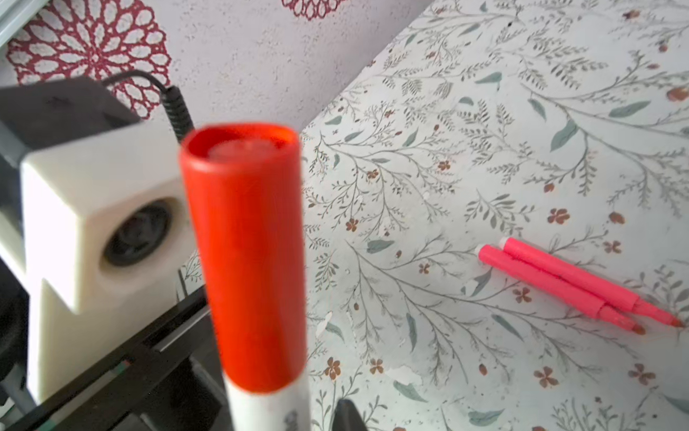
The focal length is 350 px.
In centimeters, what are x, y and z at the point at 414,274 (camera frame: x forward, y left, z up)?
(38.0, -6.9, -5.7)

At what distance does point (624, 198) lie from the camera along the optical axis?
1.118 feet

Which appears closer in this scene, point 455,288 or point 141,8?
point 455,288

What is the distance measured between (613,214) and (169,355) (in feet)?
1.20

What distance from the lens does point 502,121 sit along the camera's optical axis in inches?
17.28

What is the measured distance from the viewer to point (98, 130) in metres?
0.07

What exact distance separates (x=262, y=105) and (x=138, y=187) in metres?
0.61

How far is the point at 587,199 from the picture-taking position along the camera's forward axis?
353mm

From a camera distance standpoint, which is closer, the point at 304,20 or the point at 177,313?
the point at 177,313

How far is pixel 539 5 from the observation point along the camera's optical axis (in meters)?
0.52

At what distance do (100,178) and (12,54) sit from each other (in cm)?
55.5

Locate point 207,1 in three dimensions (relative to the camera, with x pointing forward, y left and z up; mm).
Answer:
(512, 210, 304)

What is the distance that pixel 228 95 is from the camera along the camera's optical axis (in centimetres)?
59.3

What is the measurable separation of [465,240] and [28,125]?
36.6cm

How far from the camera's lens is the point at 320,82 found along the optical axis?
68.4 cm

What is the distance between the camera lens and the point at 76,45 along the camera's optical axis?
1.445 ft

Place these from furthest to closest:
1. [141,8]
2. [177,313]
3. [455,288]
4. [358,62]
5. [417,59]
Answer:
[358,62] > [417,59] > [141,8] > [455,288] > [177,313]

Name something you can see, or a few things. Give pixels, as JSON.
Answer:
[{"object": "red cap", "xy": [246, 249]}]
